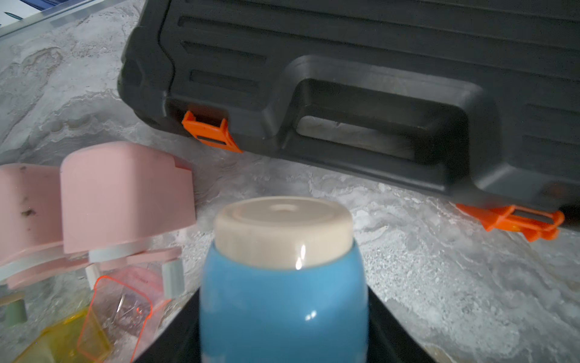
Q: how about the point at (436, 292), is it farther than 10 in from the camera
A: no
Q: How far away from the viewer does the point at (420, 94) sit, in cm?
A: 12 cm
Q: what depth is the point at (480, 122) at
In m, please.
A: 0.11 m
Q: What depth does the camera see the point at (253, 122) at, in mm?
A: 127 mm
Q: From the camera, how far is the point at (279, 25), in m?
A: 0.13 m
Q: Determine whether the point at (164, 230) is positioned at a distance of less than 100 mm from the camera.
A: no
